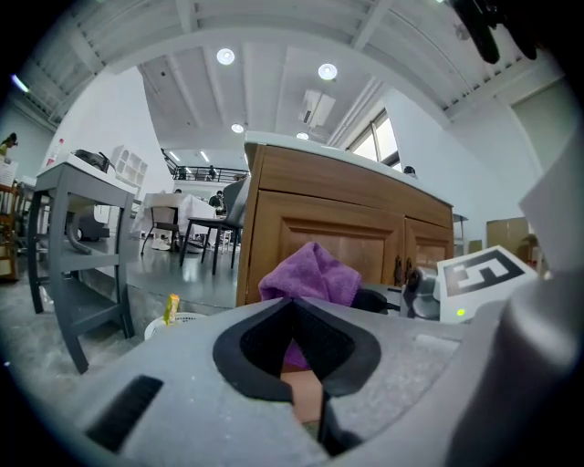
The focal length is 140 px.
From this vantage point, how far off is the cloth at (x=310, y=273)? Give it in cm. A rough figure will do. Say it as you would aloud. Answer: twelve centimetres
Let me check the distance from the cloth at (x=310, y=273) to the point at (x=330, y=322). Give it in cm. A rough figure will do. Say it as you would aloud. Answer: six centimetres
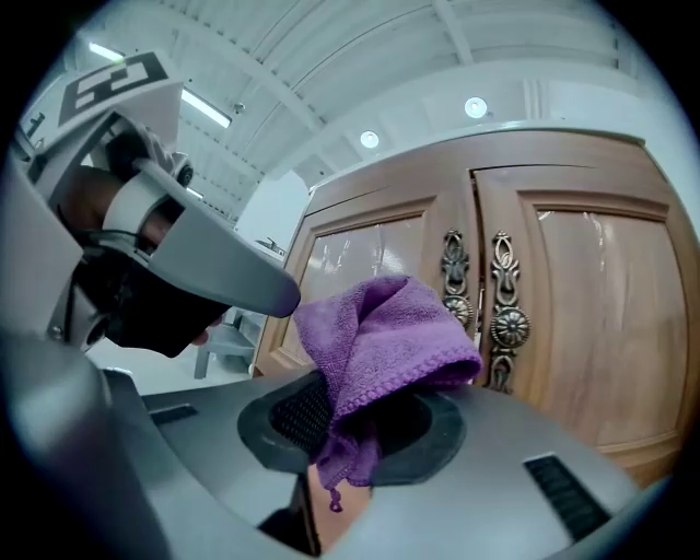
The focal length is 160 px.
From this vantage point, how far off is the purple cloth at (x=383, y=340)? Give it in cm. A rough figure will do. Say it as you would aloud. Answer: eight centimetres
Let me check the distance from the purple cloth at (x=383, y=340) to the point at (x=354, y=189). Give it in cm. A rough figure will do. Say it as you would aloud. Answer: twenty-three centimetres
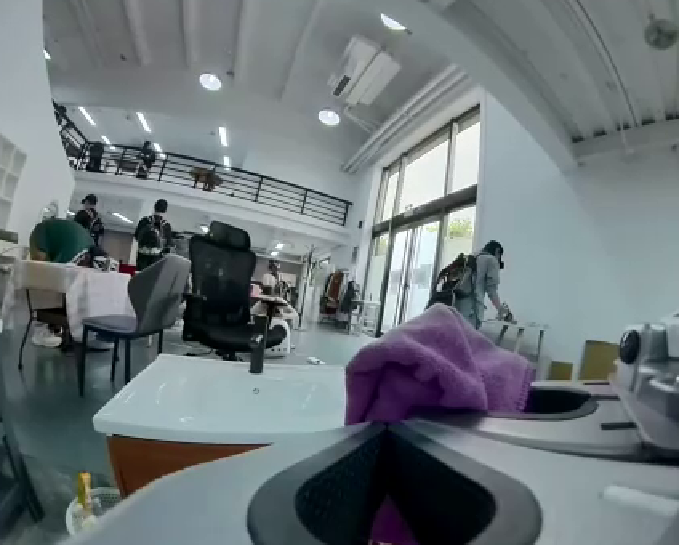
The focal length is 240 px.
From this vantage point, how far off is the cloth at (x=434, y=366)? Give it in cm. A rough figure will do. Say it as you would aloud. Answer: nine centimetres
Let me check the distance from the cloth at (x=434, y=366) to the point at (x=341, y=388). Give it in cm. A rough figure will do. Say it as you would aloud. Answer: sixty-four centimetres
